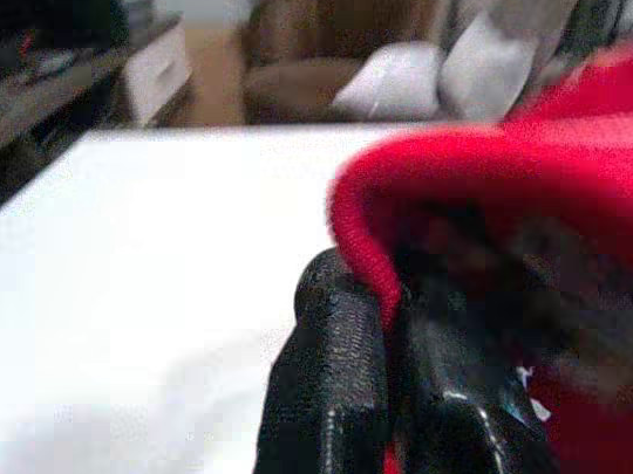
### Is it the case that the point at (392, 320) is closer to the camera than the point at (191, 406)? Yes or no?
yes

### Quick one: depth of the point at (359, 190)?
about 6.8 centimetres

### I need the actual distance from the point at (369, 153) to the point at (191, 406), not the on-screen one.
about 24.2 centimetres

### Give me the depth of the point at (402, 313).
about 7.0 centimetres

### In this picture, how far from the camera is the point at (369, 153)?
about 6.6 centimetres

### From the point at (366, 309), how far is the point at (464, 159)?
about 2.5 centimetres

